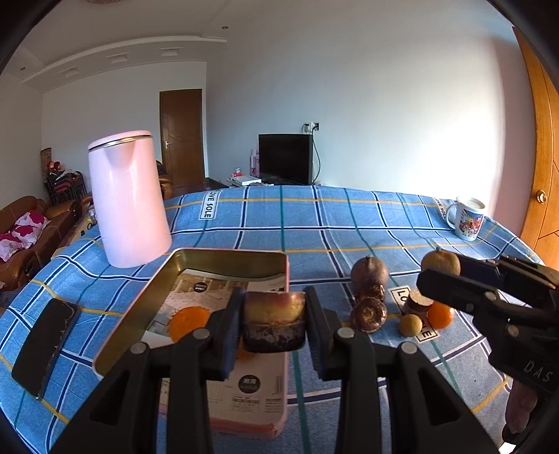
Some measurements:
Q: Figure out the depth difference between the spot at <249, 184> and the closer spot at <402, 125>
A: 1.09 meters
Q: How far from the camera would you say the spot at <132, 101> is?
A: 2.73 meters
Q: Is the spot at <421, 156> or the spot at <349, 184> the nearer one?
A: the spot at <421, 156>
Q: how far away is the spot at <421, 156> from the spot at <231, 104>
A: 2.82 meters
